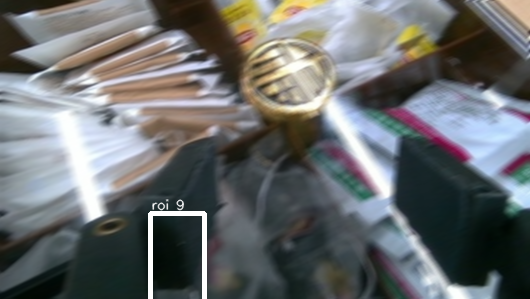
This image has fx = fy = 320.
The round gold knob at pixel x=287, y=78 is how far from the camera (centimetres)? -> 11.0 centimeters
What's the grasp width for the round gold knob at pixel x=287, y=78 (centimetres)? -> 3.1 centimeters
